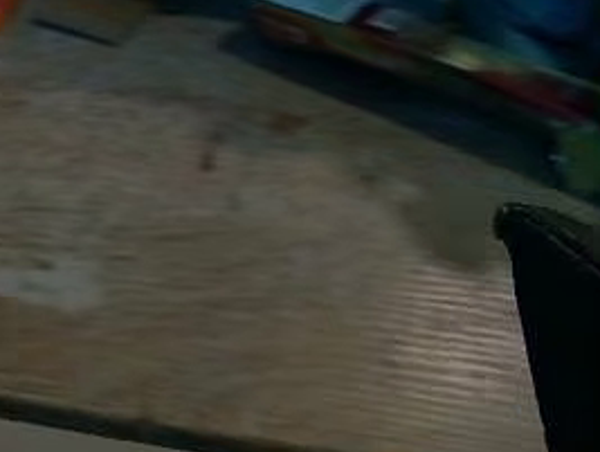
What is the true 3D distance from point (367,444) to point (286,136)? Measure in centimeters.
It's about 12.1 centimeters.

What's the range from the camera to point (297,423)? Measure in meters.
Point (297,423) sits about 0.232 meters away.

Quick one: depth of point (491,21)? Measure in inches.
Around 13.7 inches.

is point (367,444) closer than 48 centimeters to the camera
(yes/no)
yes

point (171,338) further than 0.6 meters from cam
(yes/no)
no

